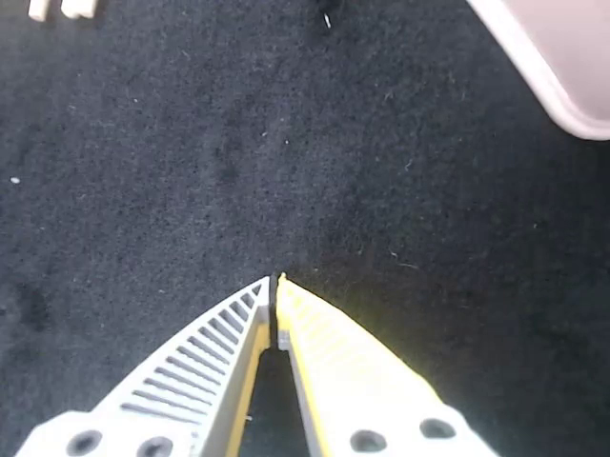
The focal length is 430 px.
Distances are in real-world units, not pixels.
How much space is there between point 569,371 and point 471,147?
7.7 cm

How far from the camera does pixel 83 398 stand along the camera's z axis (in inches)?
5.31

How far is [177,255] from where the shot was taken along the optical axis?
138 millimetres

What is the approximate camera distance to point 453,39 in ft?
0.471

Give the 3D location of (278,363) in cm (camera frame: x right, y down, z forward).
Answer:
(-0.5, 4.3, 13.5)

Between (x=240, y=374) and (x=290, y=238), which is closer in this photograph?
(x=240, y=374)

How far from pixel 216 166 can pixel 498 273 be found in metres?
0.096

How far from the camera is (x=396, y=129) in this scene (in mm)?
141

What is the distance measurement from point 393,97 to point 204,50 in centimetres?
6.4

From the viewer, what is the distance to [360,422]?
7.2cm

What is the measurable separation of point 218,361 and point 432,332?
2.93 inches

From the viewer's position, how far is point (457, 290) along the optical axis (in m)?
0.137

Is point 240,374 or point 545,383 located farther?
point 545,383

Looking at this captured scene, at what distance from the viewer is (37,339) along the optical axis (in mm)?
136

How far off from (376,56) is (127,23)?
8.3cm

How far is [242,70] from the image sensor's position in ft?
0.468

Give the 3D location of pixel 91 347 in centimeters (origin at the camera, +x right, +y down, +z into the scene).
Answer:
(-6.3, 3.9, 13.6)

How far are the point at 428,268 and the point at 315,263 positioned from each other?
3.6 centimetres

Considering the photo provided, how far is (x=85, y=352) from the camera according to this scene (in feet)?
0.446

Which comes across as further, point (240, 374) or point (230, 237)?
point (230, 237)

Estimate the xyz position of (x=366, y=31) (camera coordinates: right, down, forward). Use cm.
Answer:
(2.4, -6.3, 14.4)
